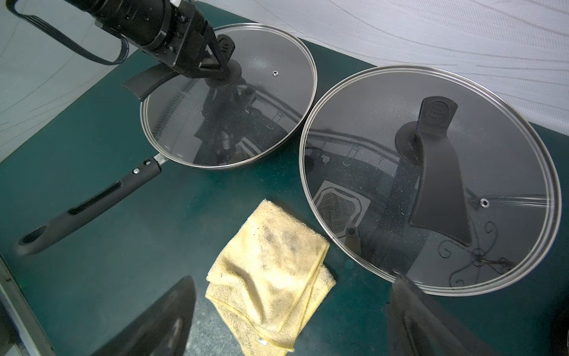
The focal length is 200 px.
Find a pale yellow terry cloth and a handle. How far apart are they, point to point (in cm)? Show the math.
Pale yellow terry cloth: at (271, 281), depth: about 29.5 cm
Handle: at (439, 214), depth: about 15.7 cm
Gap across the image: about 18.5 cm
Depth gap = 29.5 - 15.7 = 13.8 cm
Distance = sqrt(gap across the image^2 + depth gap^2) = sqrt(18.5^2 + 13.8^2) = 23.1 cm
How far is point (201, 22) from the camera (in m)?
0.234
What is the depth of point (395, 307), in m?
0.093
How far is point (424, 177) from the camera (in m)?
0.174
